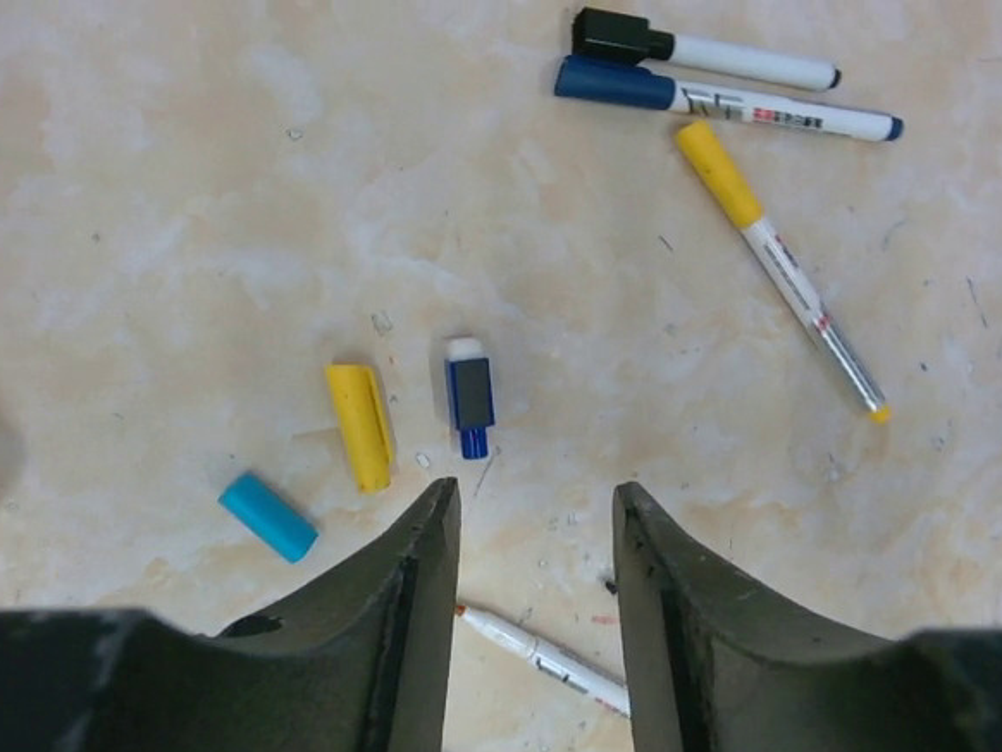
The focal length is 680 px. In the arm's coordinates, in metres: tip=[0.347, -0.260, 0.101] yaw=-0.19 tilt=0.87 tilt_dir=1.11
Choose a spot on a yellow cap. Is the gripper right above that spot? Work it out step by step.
Yellow cap: pixel (352, 382)
Going straight down, the gripper lands at: (473, 463)
Error right in the picture ≈ -0.039 m
Error up in the picture ≈ 0.027 m
Picture right, in the arm's axes = (cos(yaw), sin(yaw)) = (cos(-0.19), sin(-0.19)) = (0.982, -0.189)
Picture up, in the arm's axes = (-sin(yaw), cos(yaw)) = (0.189, 0.982)
Move = error right × picture right + error up × picture up = -0.039 × (0.982, -0.189) + 0.027 × (0.189, 0.982) = (-0.033, 0.034) m
Goal = tip + move = (0.347, -0.260) + (-0.033, 0.034) = (0.314, -0.226) m
Length of the move = √((-0.033)² + 0.034²) = 0.047 m
Lined up (within 0.02 m)? 0.047 ≥ 0.02, so no
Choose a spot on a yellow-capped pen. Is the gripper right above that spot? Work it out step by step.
Yellow-capped pen: pixel (696, 138)
Going straight down, the gripper lands at: (473, 463)
Error right in the picture ≈ 0.078 m
Error up in the picture ≈ 0.111 m
Picture right, in the arm's axes = (cos(yaw), sin(yaw)) = (cos(-0.19), sin(-0.19)) = (0.982, -0.189)
Picture up, in the arm's axes = (-sin(yaw), cos(yaw)) = (0.189, 0.982)
Move = error right × picture right + error up × picture up = 0.078 × (0.982, -0.189) + 0.111 × (0.189, 0.982) = (0.098, 0.094) m
Goal = tip + move = (0.347, -0.260) + (0.098, 0.094) = (0.445, -0.166) m
Length of the move = √(0.098² + 0.094²) = 0.136 m
Lined up (within 0.02 m)? 0.136 ≥ 0.02, so no
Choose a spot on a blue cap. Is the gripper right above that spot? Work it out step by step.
Blue cap: pixel (586, 78)
Going straight down, the gripper lands at: (473, 463)
Error right in the picture ≈ 0.036 m
Error up in the picture ≈ 0.126 m
Picture right, in the arm's axes = (cos(yaw), sin(yaw)) = (cos(-0.19), sin(-0.19)) = (0.982, -0.189)
Picture up, in the arm's axes = (-sin(yaw), cos(yaw)) = (0.189, 0.982)
Move = error right × picture right + error up × picture up = 0.036 × (0.982, -0.189) + 0.126 × (0.189, 0.982) = (0.059, 0.117) m
Goal = tip + move = (0.347, -0.260) + (0.059, 0.117) = (0.406, -0.143) m
Length of the move = √(0.059² + 0.117²) = 0.131 m
Lined up (within 0.02 m)? 0.131 ≥ 0.02, so no
